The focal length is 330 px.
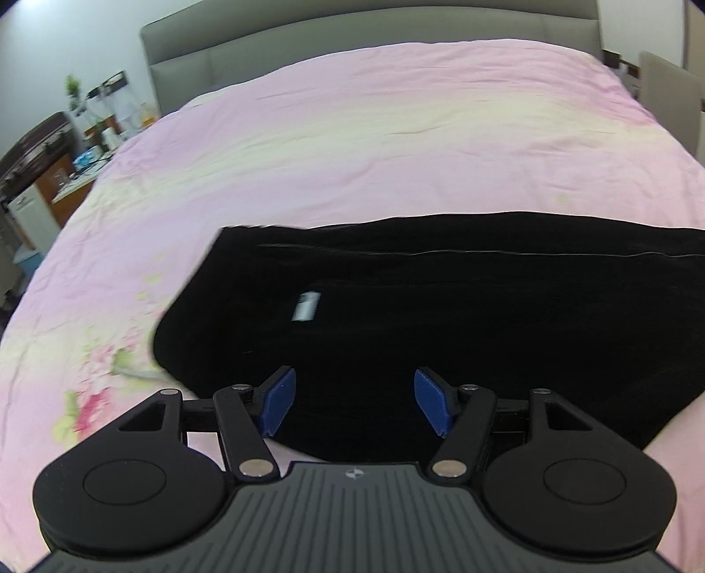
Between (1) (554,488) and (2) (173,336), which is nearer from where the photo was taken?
(1) (554,488)

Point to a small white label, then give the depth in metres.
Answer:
(306, 305), 0.307 metres

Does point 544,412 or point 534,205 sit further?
point 534,205

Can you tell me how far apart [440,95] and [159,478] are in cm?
77.1

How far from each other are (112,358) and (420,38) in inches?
47.16

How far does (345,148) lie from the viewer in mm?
546

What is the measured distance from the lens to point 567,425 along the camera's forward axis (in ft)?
0.24

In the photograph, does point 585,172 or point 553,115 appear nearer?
point 585,172

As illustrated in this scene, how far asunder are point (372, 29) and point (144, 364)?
1.15 metres

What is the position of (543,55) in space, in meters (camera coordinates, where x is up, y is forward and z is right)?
(0.705, 0.653, 0.564)

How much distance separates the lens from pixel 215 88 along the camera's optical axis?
3.145 feet

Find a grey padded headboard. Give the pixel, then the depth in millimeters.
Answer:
(309, 44), 876 millimeters

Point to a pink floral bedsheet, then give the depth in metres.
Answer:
(353, 132), 0.577 metres

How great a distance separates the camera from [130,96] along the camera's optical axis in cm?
103.8

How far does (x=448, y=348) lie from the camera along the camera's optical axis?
0.870ft

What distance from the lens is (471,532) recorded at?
41mm

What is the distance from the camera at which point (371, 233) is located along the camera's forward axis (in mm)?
354

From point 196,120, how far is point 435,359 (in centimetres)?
82.6

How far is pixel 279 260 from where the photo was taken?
0.33 m

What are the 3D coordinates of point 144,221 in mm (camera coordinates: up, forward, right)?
(134, 523, -410)
